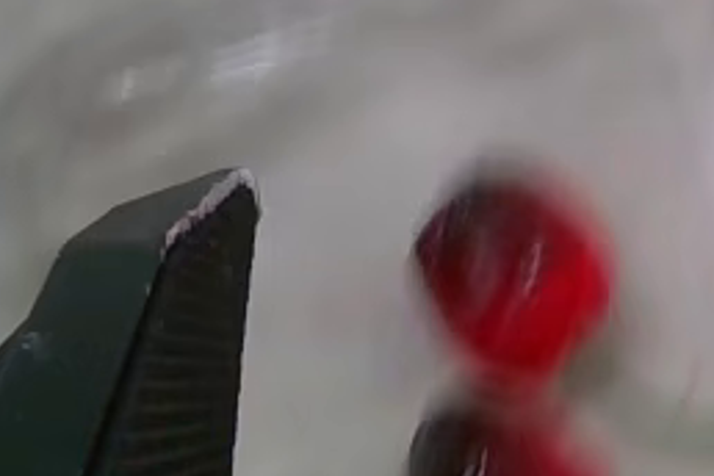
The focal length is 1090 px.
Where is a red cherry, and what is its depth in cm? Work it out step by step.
Position in the image: (516, 264)
Opposite edges: (444, 202), (581, 339)
Size in pixels = sqrt((581 - 444)**2 + (339 - 202)**2) = 194 px
Real size ~ 3.2 cm
Depth = focal length * real size / size in pixels = 1090 * 3.2 / 194 = 18.0 cm
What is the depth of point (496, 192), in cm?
18.2
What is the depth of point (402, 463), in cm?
17.8
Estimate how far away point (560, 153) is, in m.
0.183
